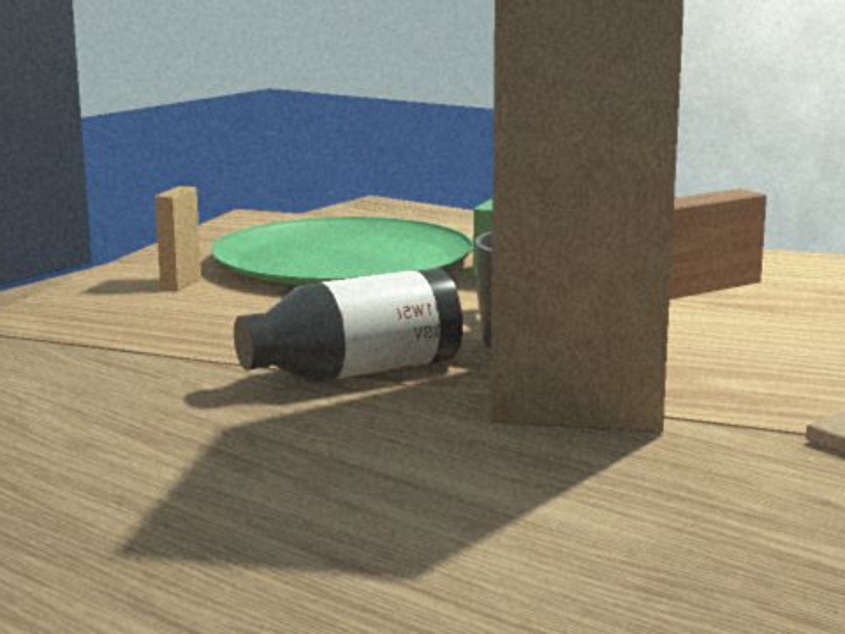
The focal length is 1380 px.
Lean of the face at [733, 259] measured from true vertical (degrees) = 0
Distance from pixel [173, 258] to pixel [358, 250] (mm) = 158
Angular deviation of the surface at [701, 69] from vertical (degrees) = 0
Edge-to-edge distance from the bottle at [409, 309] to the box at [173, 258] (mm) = 185
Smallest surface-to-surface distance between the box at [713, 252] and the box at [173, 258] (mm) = 300
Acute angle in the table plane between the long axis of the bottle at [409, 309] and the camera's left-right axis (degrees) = 27
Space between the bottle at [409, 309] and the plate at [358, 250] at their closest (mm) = 113
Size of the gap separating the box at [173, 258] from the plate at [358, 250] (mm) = 12
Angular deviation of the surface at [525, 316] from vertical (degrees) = 0
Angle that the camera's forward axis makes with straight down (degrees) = 74
